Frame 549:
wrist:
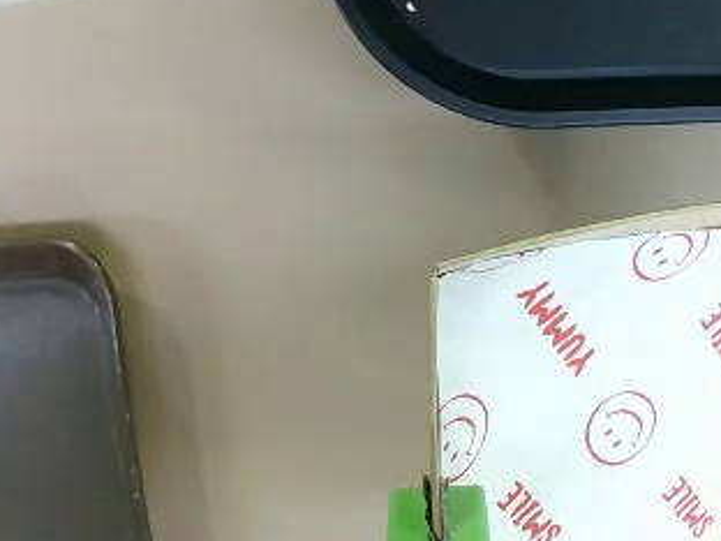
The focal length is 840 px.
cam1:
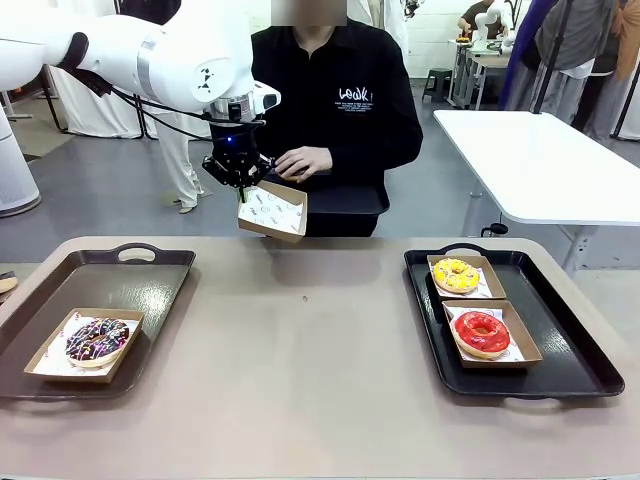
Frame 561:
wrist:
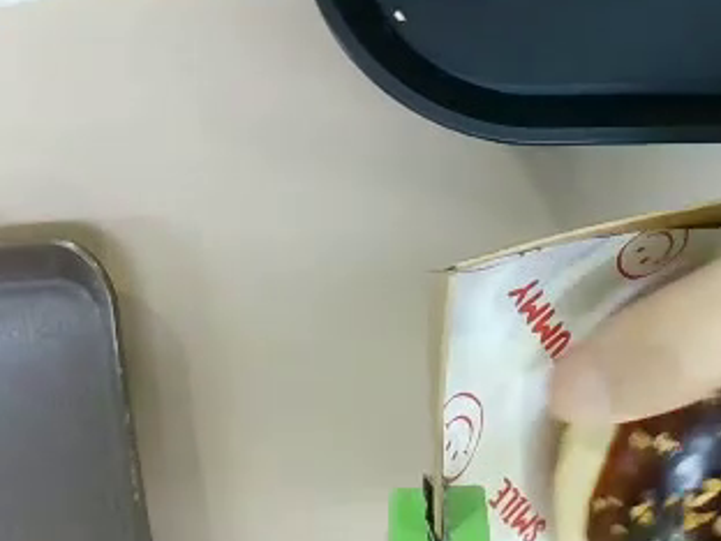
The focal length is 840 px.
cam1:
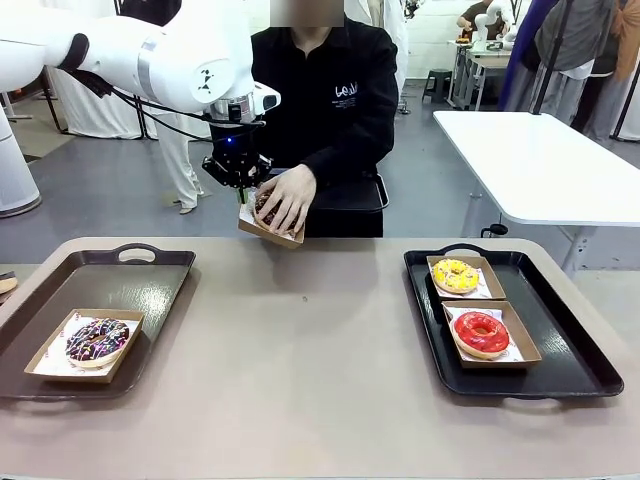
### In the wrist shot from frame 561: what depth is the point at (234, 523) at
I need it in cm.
Roughly 36.0 centimetres.

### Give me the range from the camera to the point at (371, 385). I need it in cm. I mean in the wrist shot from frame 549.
Roughly 34.6 centimetres.

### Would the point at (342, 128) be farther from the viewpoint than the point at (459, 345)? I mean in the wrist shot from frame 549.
Yes.

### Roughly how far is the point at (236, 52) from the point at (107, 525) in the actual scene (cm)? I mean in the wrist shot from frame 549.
Roughly 21.8 centimetres.

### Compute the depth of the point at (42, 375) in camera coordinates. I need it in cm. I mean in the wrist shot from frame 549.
Roughly 35.8 centimetres.

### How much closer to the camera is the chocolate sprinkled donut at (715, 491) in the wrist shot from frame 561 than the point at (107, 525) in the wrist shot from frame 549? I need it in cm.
20.1 centimetres.

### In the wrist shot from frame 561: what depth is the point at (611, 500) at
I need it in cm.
Roughly 15.8 centimetres.

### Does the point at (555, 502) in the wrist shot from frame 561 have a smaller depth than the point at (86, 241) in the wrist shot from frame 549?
Yes.

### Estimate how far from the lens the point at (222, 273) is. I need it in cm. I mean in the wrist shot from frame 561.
Roughly 34.7 centimetres.

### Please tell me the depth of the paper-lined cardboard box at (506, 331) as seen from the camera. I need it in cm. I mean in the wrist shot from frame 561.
Roughly 14.8 centimetres.

